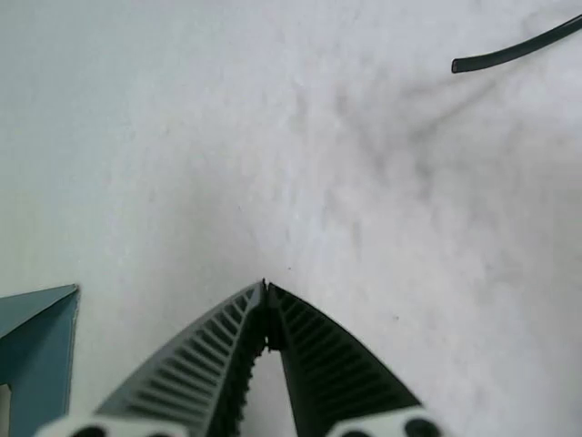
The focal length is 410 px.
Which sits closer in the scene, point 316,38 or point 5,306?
point 316,38

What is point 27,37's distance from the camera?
322mm

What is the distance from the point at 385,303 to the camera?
0.162 m

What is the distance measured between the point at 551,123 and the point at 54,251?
25.7 cm

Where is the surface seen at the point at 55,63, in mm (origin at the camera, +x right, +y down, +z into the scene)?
(-169, -112, 295)

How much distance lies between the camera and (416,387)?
0.149 meters

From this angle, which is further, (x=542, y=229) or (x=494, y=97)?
(x=494, y=97)

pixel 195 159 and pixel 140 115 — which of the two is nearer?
pixel 195 159

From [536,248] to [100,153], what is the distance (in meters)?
0.233

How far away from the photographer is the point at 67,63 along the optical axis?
0.290 meters

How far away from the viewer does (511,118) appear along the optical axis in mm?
164

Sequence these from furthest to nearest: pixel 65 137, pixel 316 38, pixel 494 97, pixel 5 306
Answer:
pixel 65 137, pixel 5 306, pixel 316 38, pixel 494 97

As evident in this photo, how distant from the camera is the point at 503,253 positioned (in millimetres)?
151

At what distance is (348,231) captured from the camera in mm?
176

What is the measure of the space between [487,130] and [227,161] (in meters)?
0.121

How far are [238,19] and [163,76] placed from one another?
0.184 ft

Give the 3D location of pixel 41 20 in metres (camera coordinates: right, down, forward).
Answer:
(-0.197, -0.156, 0.323)

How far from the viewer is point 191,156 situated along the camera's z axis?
0.221 metres

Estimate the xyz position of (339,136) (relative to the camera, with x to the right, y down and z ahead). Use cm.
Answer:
(2.2, -3.9, 19.1)

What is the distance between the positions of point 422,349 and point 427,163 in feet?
0.243

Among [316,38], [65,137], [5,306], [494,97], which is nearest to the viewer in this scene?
[494,97]

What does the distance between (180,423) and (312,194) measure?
126 millimetres

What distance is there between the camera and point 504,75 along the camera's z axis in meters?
0.170
